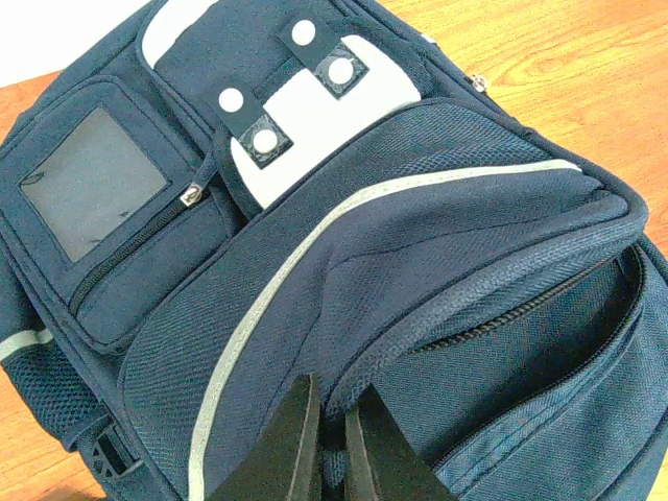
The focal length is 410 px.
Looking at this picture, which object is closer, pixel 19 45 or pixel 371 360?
pixel 371 360

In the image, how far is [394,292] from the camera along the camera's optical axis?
9.9cm

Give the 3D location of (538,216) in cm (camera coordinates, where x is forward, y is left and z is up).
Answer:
(11.4, -5.8, 1.0)

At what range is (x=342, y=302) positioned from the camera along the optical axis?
4.19 inches

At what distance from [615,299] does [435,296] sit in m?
0.171

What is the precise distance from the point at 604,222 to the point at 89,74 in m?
0.339

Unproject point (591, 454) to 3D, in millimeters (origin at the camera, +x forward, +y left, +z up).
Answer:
(196, -127, -98)

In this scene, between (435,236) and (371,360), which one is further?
(435,236)

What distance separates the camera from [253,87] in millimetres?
247

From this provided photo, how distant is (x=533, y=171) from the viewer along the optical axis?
128 millimetres

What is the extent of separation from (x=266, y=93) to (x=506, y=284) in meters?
0.197

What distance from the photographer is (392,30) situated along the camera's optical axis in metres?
0.242

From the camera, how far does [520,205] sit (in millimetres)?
117

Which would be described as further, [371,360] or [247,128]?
[247,128]

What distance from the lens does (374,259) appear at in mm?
116

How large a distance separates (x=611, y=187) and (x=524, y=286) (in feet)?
0.174

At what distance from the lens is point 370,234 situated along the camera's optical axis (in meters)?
0.122

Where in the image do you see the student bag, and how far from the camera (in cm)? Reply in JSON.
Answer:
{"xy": [418, 262], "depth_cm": 10.6}
